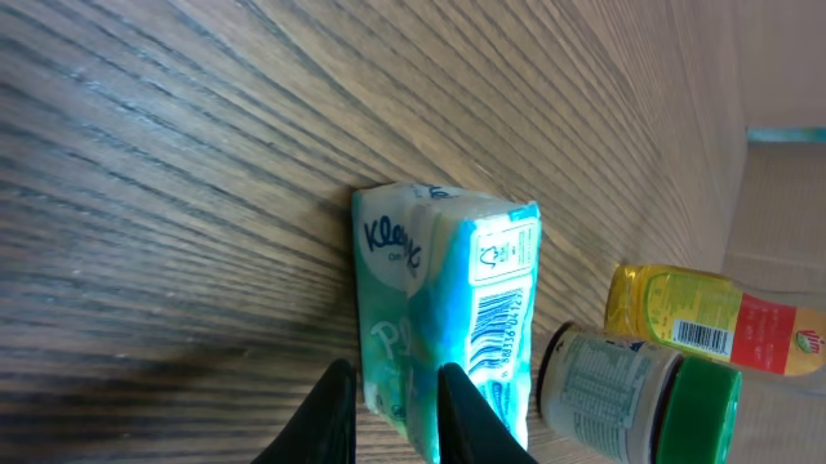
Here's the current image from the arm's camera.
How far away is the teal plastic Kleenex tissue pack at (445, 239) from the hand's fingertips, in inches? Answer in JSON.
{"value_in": 1.3}
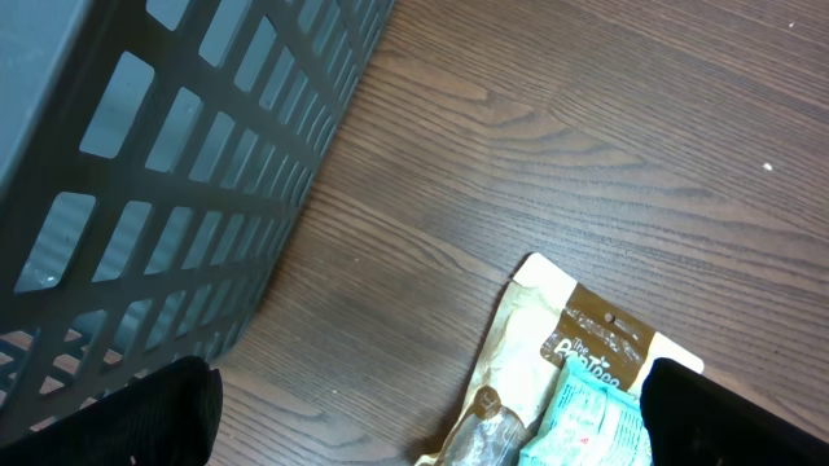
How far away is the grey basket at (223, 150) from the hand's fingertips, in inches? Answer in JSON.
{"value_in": 5.0}
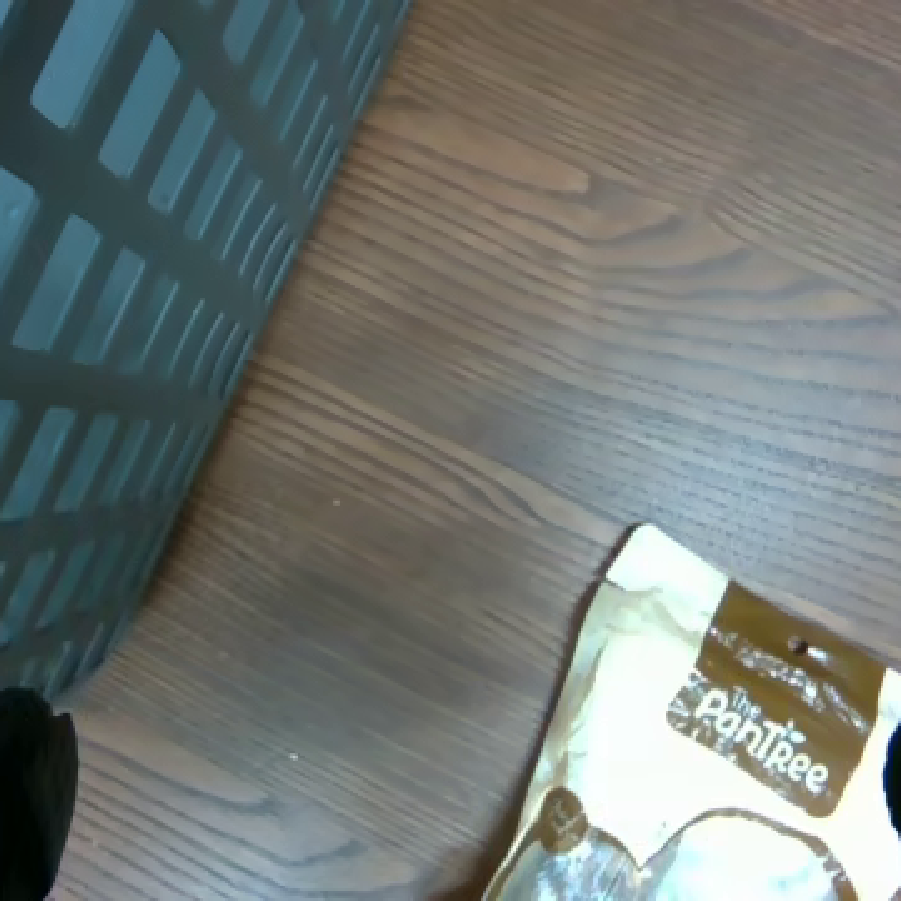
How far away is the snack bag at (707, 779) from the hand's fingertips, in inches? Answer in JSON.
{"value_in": 9.6}
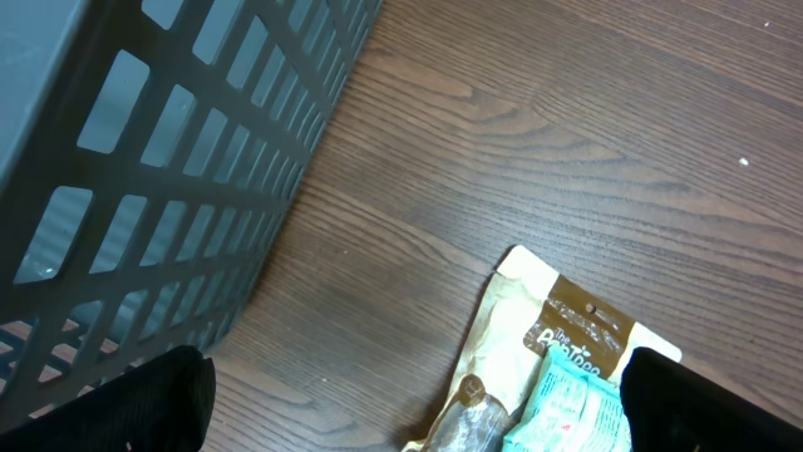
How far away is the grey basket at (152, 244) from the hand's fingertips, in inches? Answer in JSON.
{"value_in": 4.7}
